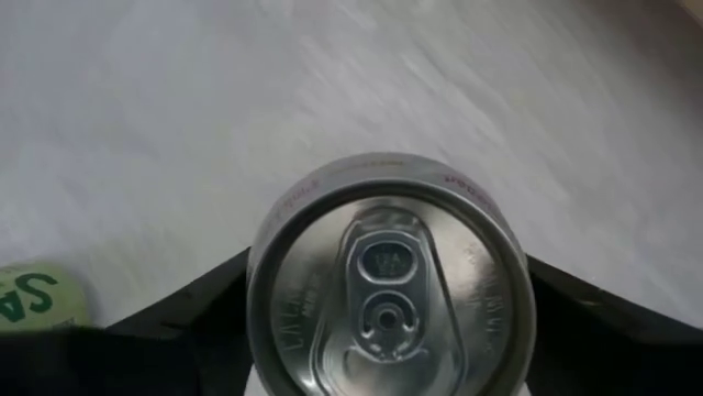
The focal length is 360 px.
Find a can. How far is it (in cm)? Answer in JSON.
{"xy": [391, 300], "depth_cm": 7.4}
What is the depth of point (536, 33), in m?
0.18
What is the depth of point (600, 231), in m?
0.19
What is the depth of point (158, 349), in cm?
5.0
